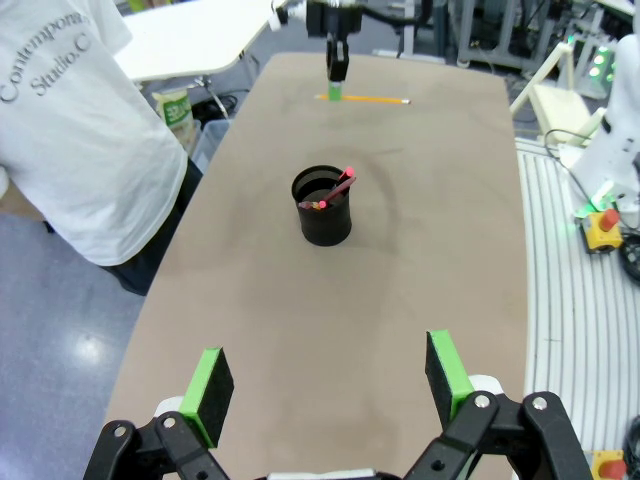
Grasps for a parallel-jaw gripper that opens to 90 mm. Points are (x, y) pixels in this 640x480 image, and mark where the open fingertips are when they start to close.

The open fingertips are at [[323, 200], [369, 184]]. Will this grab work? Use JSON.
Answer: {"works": false, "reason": "slips"}

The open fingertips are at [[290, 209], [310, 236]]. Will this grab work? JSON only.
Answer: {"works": false, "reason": "slips"}

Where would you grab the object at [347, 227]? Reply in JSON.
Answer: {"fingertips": [[336, 178], [358, 203]]}

